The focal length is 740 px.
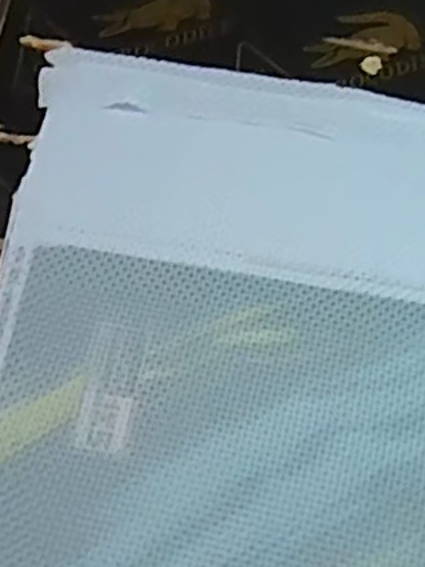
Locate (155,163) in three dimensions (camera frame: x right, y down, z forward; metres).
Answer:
(-0.049, -0.103, 0.625)

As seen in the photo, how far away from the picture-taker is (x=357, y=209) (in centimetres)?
61.7

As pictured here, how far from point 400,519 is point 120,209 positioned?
0.32 meters

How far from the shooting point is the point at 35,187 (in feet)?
2.02

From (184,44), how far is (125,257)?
21.7 cm

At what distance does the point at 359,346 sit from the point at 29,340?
25.5 cm

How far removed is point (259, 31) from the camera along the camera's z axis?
0.68 meters

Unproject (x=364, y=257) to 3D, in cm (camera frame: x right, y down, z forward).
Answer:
(12.3, -2.2, 60.7)

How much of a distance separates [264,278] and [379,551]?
0.707 feet

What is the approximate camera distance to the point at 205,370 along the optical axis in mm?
574

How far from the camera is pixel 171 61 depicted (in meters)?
0.67

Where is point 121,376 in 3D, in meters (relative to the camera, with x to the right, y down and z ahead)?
(-0.069, 0.070, 0.567)

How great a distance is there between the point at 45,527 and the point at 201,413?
0.14m

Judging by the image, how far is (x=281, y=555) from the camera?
53.6 cm

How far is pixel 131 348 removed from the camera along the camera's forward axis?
575mm

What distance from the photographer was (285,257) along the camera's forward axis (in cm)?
60.5

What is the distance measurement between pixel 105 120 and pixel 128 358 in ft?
0.69

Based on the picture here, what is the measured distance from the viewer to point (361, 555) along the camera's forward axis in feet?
1.76
